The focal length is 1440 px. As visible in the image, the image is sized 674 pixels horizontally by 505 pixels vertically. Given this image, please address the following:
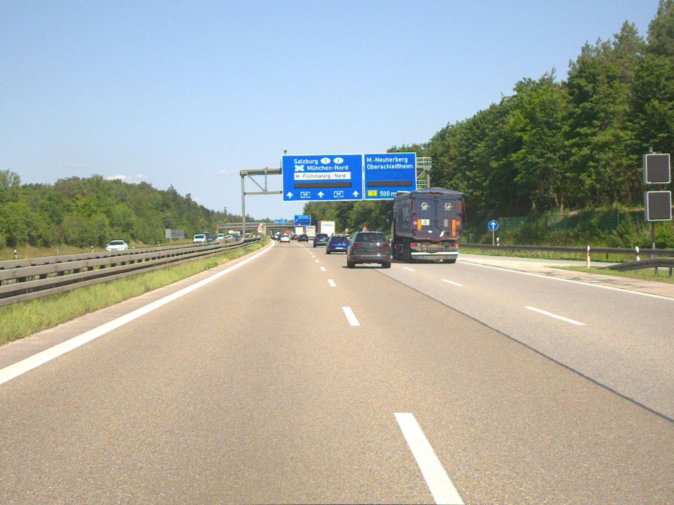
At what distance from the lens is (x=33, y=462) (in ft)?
31.1

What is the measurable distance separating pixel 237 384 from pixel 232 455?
4519mm

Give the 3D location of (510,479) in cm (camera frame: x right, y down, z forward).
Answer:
(107, 139, 886)

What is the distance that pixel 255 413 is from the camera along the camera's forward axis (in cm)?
1198

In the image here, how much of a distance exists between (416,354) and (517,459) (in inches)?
314

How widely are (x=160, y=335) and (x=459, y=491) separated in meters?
12.5

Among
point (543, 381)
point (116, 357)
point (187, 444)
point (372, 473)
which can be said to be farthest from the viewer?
point (116, 357)

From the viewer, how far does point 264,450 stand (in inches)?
392

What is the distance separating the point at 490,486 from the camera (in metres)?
8.63

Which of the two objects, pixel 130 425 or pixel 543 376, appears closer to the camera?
pixel 130 425

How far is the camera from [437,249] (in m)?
72.1

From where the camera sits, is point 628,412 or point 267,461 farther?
point 628,412

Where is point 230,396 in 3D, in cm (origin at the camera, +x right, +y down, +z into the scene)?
(-98, 132, 1332)

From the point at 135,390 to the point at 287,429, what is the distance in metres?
2.96

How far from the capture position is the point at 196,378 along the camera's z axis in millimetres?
14707

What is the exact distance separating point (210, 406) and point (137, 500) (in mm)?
4313

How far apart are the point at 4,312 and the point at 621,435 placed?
40.2ft

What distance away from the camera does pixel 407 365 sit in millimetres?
16300

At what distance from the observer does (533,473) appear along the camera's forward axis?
9073 millimetres

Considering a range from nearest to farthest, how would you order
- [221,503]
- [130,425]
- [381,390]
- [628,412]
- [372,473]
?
[221,503], [372,473], [130,425], [628,412], [381,390]

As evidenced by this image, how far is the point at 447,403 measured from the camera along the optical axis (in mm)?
12683

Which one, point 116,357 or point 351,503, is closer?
point 351,503

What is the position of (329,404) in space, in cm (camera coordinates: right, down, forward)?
(-6, 132, 1259)
